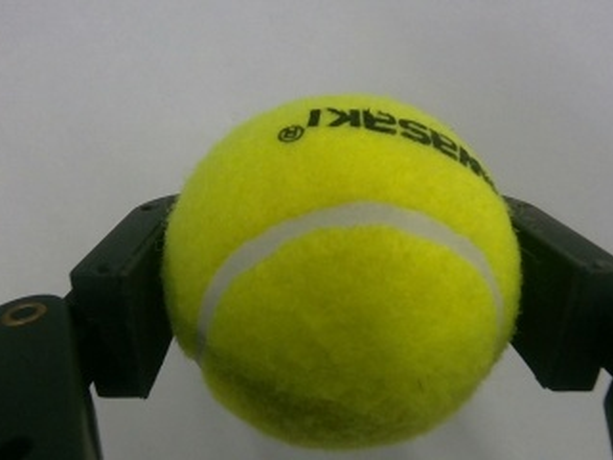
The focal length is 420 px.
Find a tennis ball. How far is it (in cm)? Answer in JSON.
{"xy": [341, 267], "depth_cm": 6.0}
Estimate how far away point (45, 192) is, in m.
0.18
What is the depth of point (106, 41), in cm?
19.5
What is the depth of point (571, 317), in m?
0.07
